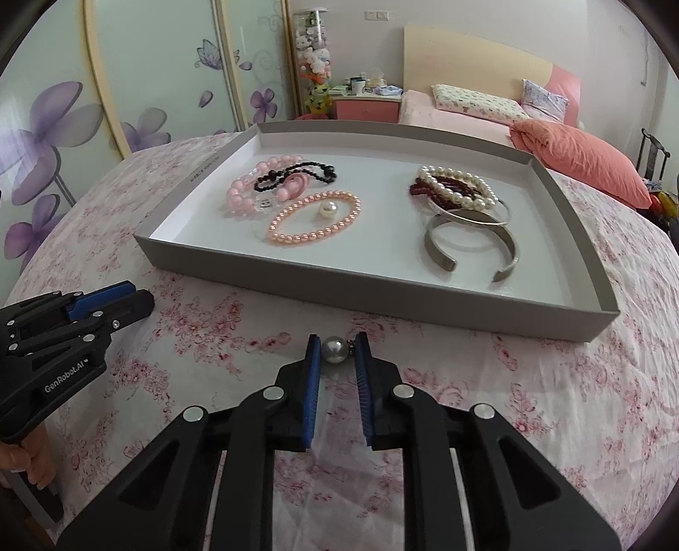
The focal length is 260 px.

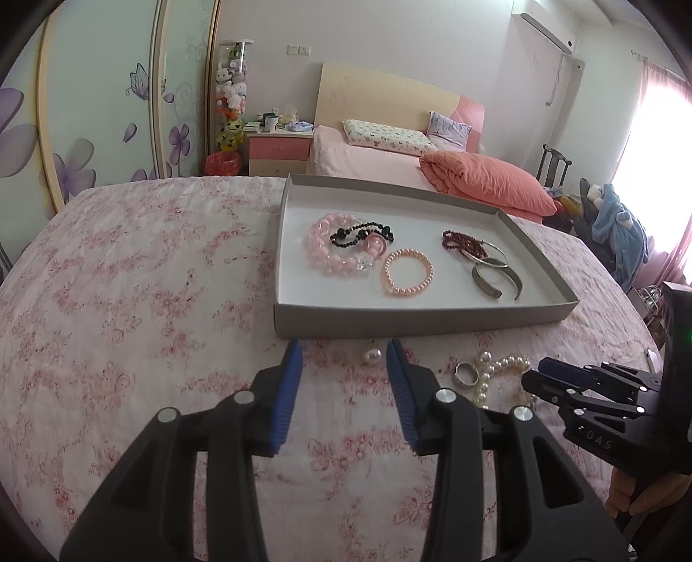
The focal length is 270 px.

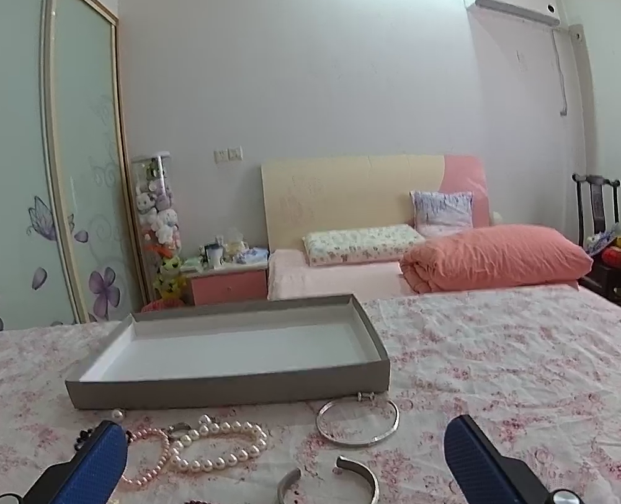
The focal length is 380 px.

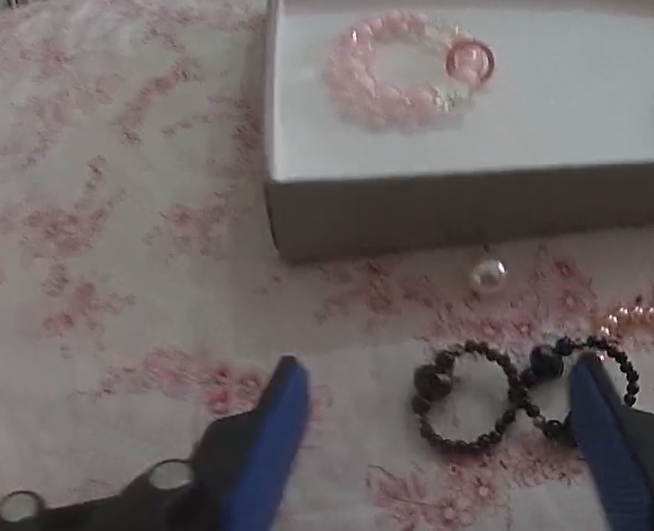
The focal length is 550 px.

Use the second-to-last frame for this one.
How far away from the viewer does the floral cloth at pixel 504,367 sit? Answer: 352 mm.
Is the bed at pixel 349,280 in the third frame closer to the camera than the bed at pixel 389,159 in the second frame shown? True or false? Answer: False.
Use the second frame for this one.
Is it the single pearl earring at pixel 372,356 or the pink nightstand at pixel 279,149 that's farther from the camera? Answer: The pink nightstand.
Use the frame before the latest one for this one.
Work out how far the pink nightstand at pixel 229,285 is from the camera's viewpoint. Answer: 2110 mm.
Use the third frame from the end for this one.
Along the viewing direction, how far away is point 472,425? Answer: 60 mm.
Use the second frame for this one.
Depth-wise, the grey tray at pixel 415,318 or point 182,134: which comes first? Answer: The grey tray at pixel 415,318.
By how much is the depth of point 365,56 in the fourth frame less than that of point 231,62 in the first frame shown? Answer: 746 mm.
